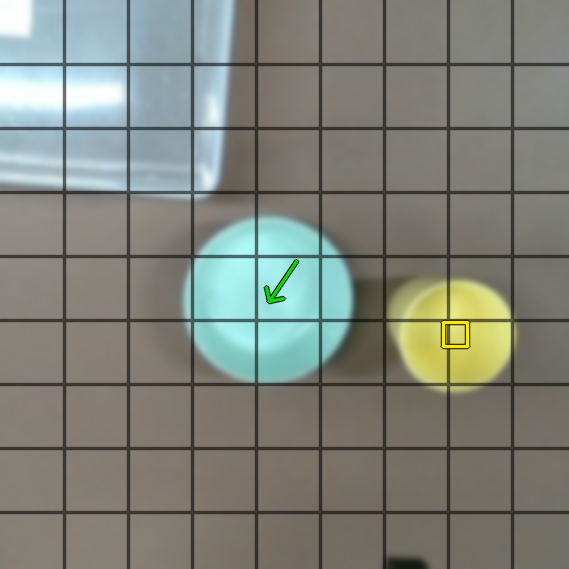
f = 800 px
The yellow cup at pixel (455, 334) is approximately 8.6cm in width.
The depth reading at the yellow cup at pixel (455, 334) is 57.6cm.
